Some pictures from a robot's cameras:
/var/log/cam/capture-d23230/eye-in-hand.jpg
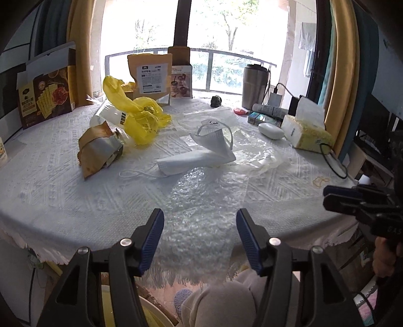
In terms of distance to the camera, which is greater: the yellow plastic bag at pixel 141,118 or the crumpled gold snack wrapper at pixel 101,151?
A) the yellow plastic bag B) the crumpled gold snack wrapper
A)
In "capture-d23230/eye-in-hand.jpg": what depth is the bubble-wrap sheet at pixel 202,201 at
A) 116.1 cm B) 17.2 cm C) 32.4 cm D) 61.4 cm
B)
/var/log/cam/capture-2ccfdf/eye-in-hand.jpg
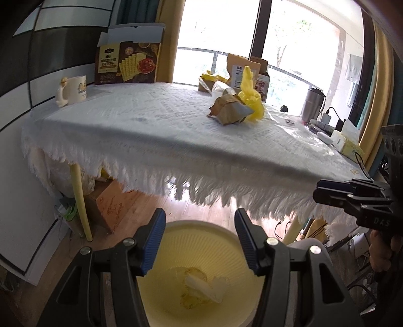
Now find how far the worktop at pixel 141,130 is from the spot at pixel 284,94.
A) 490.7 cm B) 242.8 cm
B)
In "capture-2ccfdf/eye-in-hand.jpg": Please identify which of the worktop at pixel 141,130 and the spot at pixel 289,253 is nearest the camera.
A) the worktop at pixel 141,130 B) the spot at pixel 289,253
B)
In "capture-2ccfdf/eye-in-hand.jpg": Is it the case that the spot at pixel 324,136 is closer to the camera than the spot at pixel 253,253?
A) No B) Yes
A)
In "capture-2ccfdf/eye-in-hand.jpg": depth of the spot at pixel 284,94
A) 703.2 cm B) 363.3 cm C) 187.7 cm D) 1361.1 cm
C)
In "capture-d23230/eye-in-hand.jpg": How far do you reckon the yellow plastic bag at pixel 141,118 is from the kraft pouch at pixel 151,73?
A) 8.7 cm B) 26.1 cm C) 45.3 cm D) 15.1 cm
B)
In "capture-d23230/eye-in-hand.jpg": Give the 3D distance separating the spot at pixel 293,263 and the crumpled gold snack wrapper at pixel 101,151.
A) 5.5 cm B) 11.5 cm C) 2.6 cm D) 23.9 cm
D)
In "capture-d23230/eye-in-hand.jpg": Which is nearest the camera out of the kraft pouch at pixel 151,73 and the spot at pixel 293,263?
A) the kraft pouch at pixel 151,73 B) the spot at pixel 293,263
B)
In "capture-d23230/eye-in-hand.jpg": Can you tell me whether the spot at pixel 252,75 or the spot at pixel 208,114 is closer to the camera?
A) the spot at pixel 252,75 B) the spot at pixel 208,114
B)
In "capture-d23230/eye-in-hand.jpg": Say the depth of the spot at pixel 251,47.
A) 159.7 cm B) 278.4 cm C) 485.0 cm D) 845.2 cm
A)
